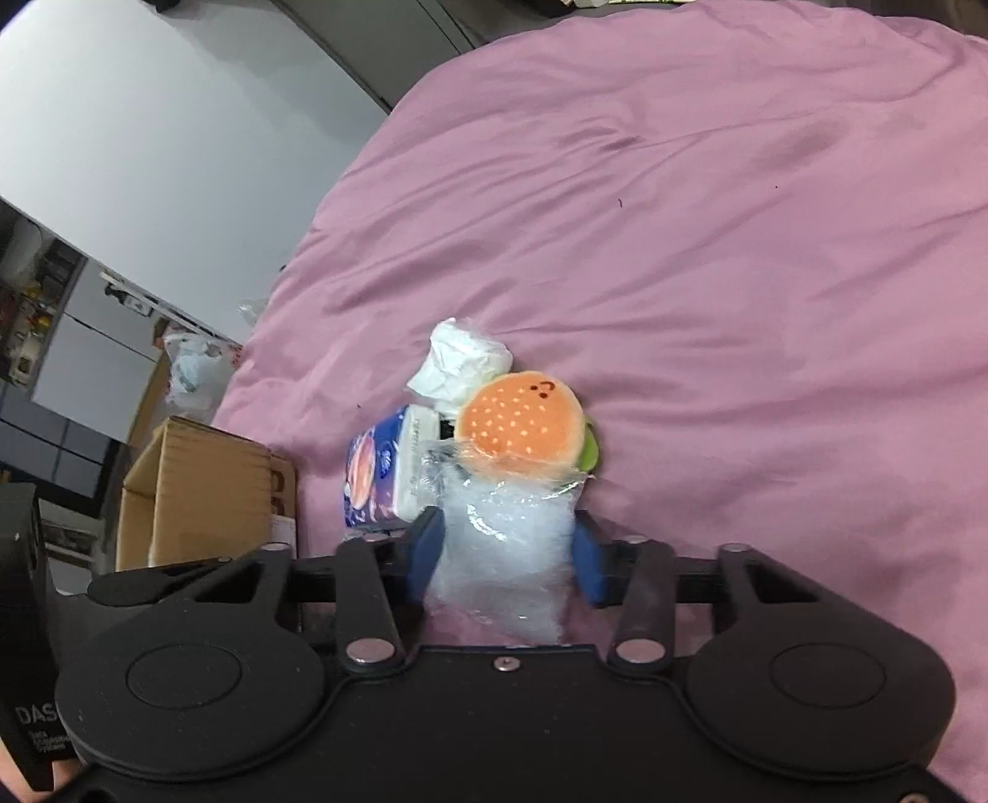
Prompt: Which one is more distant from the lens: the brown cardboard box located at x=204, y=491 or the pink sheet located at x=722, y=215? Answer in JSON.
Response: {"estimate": "brown cardboard box"}

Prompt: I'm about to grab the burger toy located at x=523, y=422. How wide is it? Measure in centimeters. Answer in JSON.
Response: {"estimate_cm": 4.7}

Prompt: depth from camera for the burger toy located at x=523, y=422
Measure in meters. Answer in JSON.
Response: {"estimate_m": 0.167}

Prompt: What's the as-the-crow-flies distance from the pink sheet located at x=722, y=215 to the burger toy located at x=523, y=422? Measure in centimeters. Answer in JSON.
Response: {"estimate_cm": 13.4}

